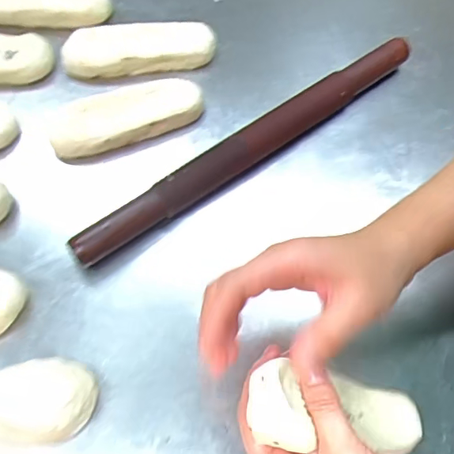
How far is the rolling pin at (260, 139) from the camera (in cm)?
45.5
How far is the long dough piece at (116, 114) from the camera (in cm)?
47.1
